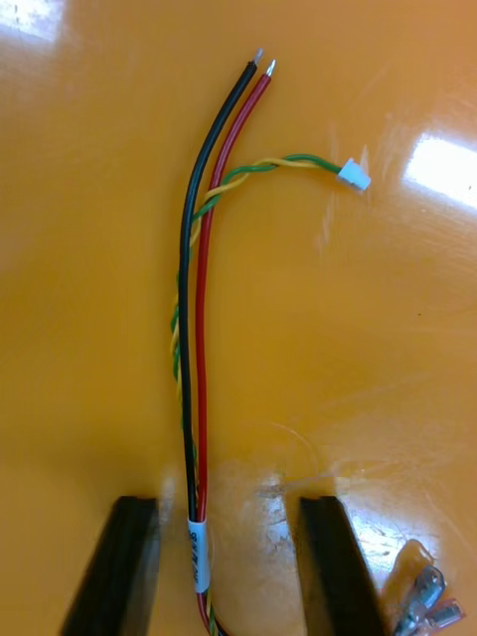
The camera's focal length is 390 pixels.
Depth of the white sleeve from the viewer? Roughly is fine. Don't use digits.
ten centimetres
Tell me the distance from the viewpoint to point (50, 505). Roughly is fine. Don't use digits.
ten centimetres
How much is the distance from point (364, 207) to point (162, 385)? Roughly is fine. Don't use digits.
six centimetres
